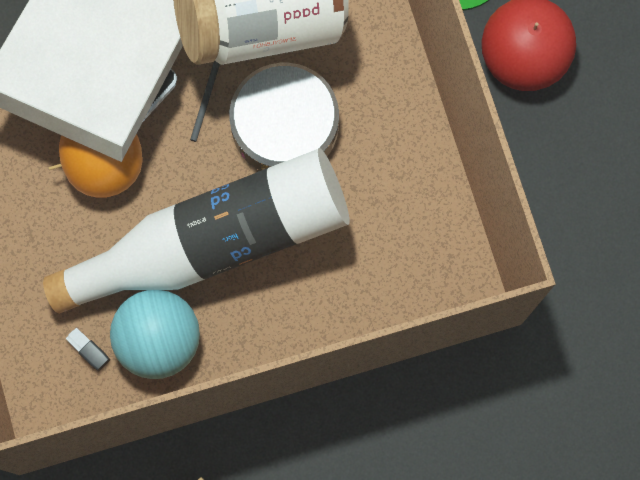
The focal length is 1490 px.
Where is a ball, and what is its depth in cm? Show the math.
Pixel: (154, 334)
Edges: (110, 334), (199, 334)
Size in the image = 199 - 110 = 89 px
True size ≈ 6.5 cm
Distance from the camera = focal length * true size / size in the image = 1490 * 6.5 / 89 = 108.8 cm
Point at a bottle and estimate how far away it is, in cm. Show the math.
Pixel: (212, 233)
Edges: (46, 297), (339, 184)
Size in the image = sqrt((339 - 46)^2 + (297 - 184)^2) = 314 px
True size ≈ 23.5 cm
Distance from the camera = focal length * true size / size in the image = 1490 * 23.5 / 314 = 111.5 cm
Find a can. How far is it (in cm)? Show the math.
Pixel: (283, 114)
Edges: (230, 125), (336, 101)
Size in the image = sqrt((336 - 230)^2 + (125 - 101)^2) = 109 px
True size ≈ 8.4 cm
Distance from the camera = focal length * true size / size in the image = 1490 * 8.4 / 109 = 114.8 cm
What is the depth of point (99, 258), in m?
1.109
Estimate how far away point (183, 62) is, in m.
1.192
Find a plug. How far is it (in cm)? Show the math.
Pixel: (88, 350)
Edges: (70, 333), (104, 365)
Size in the image = sqrt((104 - 70)^2 + (365 - 333)^2) = 47 px
True size ≈ 3.6 cm
Distance from the camera = focal length * true size / size in the image = 1490 * 3.6 / 47 = 114.1 cm
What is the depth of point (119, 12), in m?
1.109
